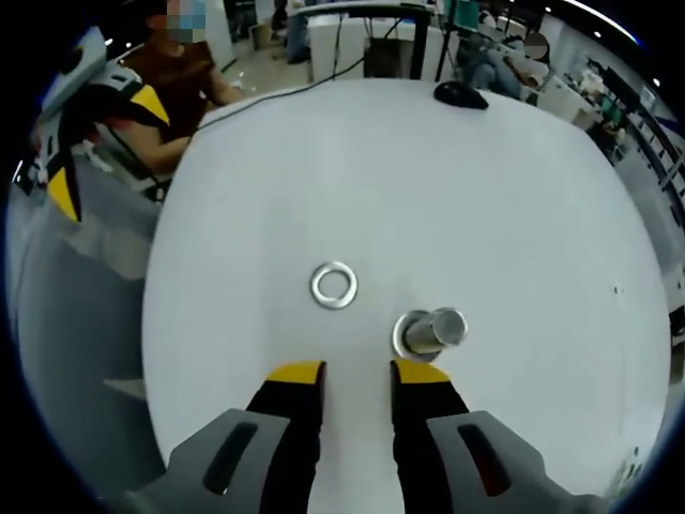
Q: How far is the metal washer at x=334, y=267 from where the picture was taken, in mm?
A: That's 173 mm.
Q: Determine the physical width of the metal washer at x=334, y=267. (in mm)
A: roughly 35 mm
